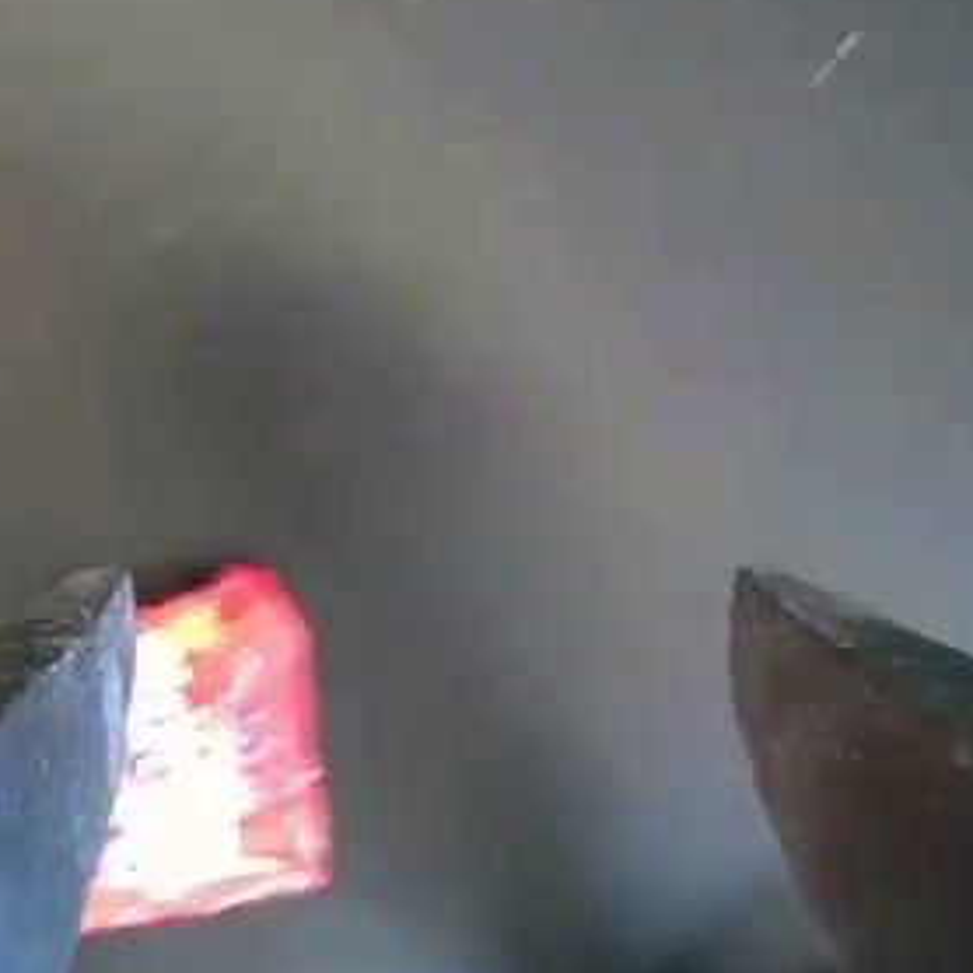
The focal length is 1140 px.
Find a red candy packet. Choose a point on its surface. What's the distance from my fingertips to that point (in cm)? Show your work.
Where the fingertips would meet: at (437, 620), depth ≈ 10.9 cm
Red candy packet: at (222, 750), depth ≈ 24.9 cm
Ahead = object depth - fingertip depth = 24.9 - 10.9 = 14.0 cm
Right of the fingertips ≈ -3.4 cm
Down from the fingertips ≈ 5.3 cm
Distance = √(ahead² + right² + down²) = √(14.0² + (-3.4)² + 5.3²) = 15.4 cm
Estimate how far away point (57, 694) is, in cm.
8.2
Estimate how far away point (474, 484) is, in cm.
24.8
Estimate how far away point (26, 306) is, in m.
0.241
